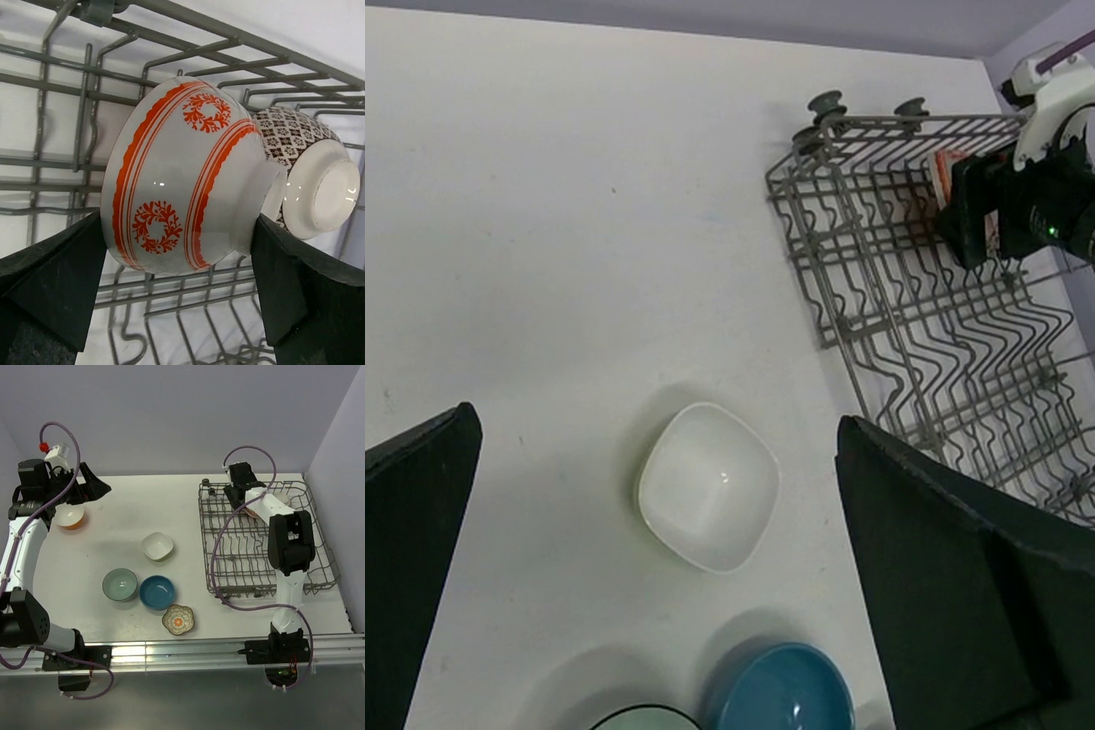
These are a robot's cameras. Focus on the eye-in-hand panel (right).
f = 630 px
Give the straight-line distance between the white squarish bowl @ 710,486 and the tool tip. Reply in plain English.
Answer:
My estimate: 32.3 centimeters.
